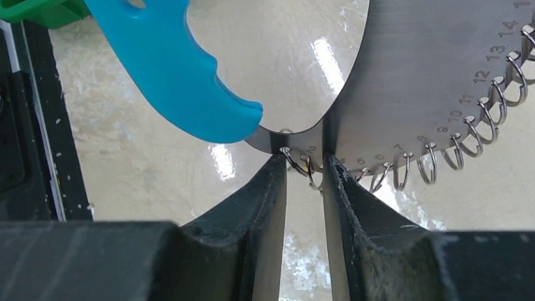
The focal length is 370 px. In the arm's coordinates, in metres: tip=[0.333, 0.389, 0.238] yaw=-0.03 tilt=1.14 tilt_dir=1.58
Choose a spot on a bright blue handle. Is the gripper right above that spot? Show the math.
Bright blue handle: at (150, 19)
Where the gripper would land: (304, 162)
Error right in the picture ≈ -0.032 m
Error up in the picture ≈ 0.026 m
Picture right, in the arm's axes = (cos(yaw), sin(yaw)) = (cos(-0.03), sin(-0.03)) = (1.000, -0.030)
Picture up, in the arm's axes = (-sin(yaw), cos(yaw)) = (0.030, 1.000)
Move = error right × picture right + error up × picture up = -0.032 × (1.000, -0.030) + 0.026 × (0.030, 1.000) = (-0.031, 0.027) m
New position = tip + move = (0.333, 0.389) + (-0.031, 0.027) = (0.302, 0.416) m
Distance to move = √((-0.031)² + 0.027²) = 0.041 m
Lined up (within 0.02 m)? 0.041 ≥ 0.02, so no
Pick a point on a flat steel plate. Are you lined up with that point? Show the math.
Flat steel plate: at (440, 27)
Where the gripper would land: (304, 162)
Error right in the picture ≈ 0.046 m
Error up in the picture ≈ 0.033 m
Picture right, in the arm's axes = (cos(yaw), sin(yaw)) = (cos(-0.03), sin(-0.03)) = (1.000, -0.030)
Picture up, in the arm's axes = (-sin(yaw), cos(yaw)) = (0.030, 1.000)
Move = error right × picture right + error up × picture up = 0.046 × (1.000, -0.030) + 0.033 × (0.030, 1.000) = (0.047, 0.032) m
New position = tip + move = (0.333, 0.389) + (0.047, 0.032) = (0.380, 0.421) m
Distance to move = √(0.047² + 0.032²) = 0.057 m
Lined up (within 0.02 m)? 0.057 ≥ 0.02, so no
